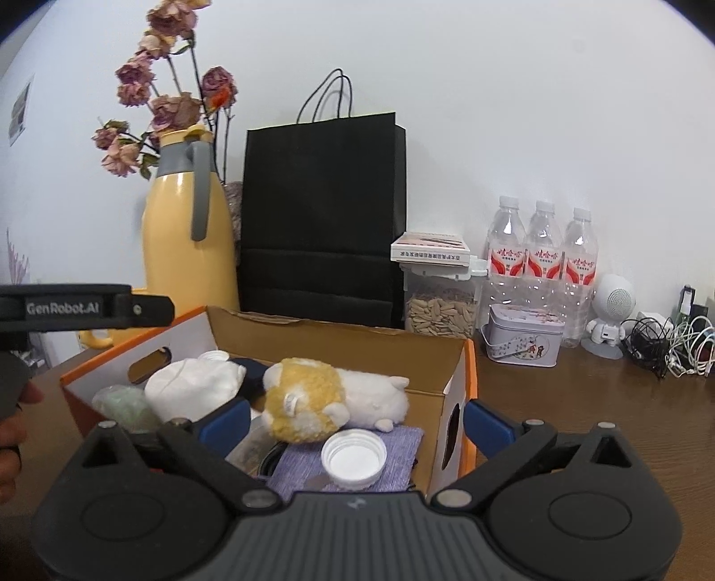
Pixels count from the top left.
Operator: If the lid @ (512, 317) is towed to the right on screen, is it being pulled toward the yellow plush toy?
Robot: no
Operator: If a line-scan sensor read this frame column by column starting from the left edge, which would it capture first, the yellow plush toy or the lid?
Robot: the yellow plush toy
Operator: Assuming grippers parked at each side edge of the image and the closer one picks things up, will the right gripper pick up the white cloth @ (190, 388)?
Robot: no
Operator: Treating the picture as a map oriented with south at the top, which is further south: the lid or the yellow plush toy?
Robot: the lid
